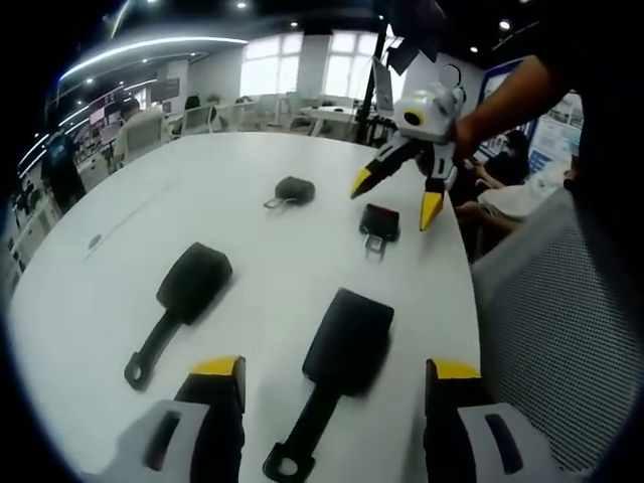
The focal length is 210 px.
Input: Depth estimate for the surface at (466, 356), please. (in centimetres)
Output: 16.4 centimetres
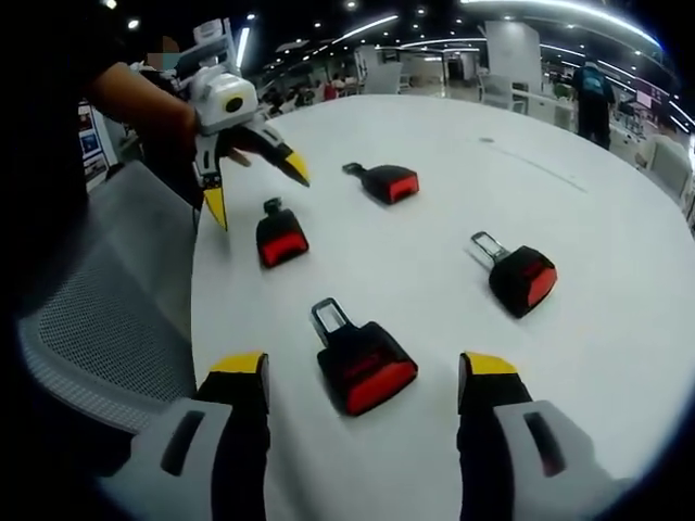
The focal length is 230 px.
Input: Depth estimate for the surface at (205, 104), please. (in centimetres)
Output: 17.1 centimetres
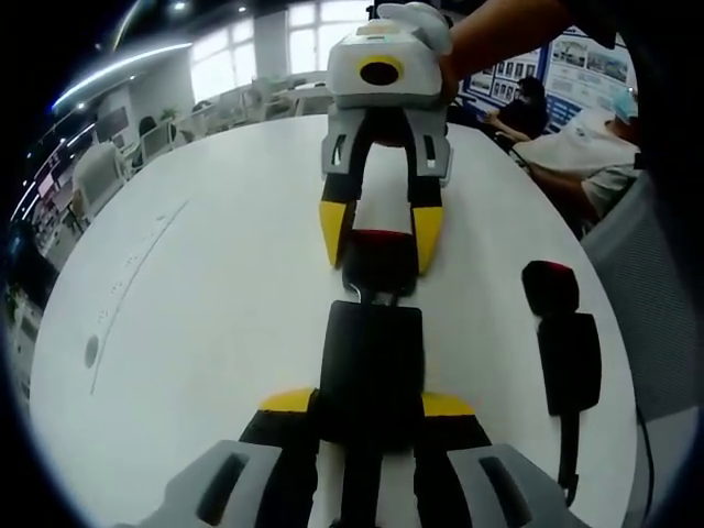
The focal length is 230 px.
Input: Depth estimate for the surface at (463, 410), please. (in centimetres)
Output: 8.0 centimetres
